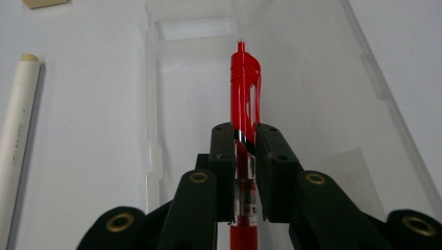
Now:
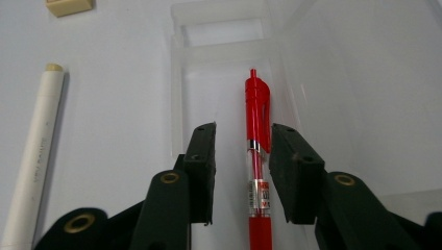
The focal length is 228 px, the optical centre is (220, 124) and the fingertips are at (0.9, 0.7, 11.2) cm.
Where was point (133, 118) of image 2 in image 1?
[110, 107]
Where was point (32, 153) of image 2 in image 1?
[9, 138]
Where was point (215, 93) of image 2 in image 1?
[187, 84]
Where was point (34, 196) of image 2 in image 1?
[13, 178]
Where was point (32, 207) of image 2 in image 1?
[11, 188]
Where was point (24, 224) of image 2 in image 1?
[3, 203]
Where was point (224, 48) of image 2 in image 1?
[196, 43]
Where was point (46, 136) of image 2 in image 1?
[23, 123]
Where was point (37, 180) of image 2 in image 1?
[15, 164]
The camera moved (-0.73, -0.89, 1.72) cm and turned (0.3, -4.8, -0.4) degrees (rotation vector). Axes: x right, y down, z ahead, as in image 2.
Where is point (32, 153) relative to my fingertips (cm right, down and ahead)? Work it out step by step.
In image 1: (9, 138)
Lens distortion: small
Corrected for the turn = (9, 138) rotated by (-0.3, 4.8, 0.4) degrees = (42, 137)
Shift in y = 137 − 153 = -16 px
Pixels from centre = 137 − 124 = 13 px
Depth = (focal length × move down − pixels from centre × move ahead) / shift = (228 × (-0.89) − 13 × 1.72) / (-16) = (-202.92 − 22.36) / (-16) = -225.28 / (-16) = 14.1 cm
Right of the camera ≈ -11.8 cm
Down from the camera ≈ 1.8 cm
Offset = (right, down, depth) − fingertips = (-11.8, 1.8, 14.1) − (0.9, 0.7, 11.2) = (-12.7, 1.1, 2.9) cm
Would the fingertips close on that exact spot? no
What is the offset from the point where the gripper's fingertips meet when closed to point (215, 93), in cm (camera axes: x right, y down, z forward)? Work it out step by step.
In image 1: (187, 84)
Lens distortion: small
Corrected for the turn = (187, 84) rotated by (-0.3, 4.8, 0.4) degrees = (207, 85)
Shift in x = 207 − 215 = -8 px, too small to triangulate
Estimated depth ≈ 16.0 cm
Right of the camera = (x − centre x) × depth / focal length = (215 − 220) × 16.0 / 228 = -0.4 cm
Down from the camera = (y − centre y) × depth / focal length = (93 − 124) × 16.0 / 228 = -2.2 cm
Offset = (right, down, depth) − fingertips = (-0.4, -2.2, 16.0) − (0.9, 0.7, 11.2) = (-1.3, -2.9, 4.8) cm
Would the fingertips close on that exact spot? no
